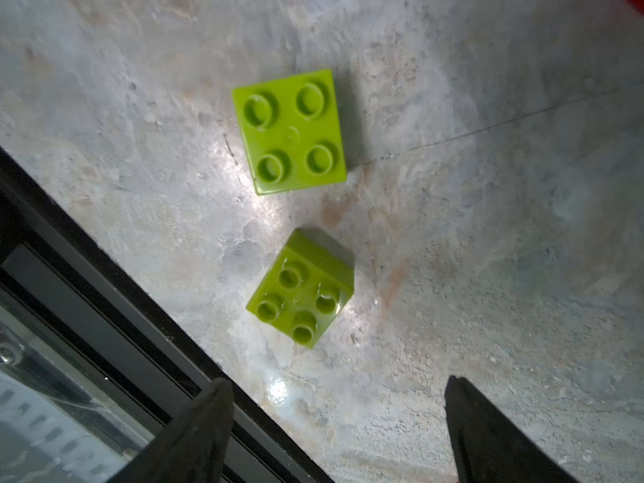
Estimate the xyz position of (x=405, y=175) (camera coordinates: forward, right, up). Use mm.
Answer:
(108, 34, 25)

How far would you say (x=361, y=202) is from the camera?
113 millimetres

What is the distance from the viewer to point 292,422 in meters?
0.158

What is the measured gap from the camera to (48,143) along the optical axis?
0.386 ft

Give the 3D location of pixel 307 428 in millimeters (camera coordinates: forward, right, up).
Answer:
(158, -8, -101)

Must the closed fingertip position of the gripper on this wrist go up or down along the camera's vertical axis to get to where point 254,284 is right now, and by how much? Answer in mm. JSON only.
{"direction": "up", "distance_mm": 31}

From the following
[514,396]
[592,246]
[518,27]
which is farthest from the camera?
[514,396]

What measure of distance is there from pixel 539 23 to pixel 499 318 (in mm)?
111

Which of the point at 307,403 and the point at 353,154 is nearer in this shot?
the point at 353,154

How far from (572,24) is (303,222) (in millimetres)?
115

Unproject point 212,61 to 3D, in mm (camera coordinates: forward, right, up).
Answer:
(101, -40, 62)

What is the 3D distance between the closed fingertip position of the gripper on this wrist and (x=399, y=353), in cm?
5.3

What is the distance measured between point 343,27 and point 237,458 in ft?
0.701

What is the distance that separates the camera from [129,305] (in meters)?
0.139

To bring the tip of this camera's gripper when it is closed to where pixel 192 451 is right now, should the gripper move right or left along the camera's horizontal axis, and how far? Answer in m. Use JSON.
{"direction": "left", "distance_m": 0.043}

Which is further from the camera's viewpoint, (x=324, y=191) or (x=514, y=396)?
(x=514, y=396)

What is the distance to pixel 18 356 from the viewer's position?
15.3cm

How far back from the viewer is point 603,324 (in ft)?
0.401

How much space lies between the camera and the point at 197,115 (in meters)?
0.108

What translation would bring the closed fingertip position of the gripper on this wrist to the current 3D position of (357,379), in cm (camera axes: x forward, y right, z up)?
(4.8, 1.4, -1.9)

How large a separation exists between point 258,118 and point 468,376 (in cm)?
14.9

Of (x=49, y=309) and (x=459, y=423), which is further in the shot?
(x=49, y=309)

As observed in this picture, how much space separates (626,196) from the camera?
103 mm

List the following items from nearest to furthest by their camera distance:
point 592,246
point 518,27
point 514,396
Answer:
point 518,27
point 592,246
point 514,396

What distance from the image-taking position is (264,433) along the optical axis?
0.522ft

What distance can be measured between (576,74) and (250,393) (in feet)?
0.644
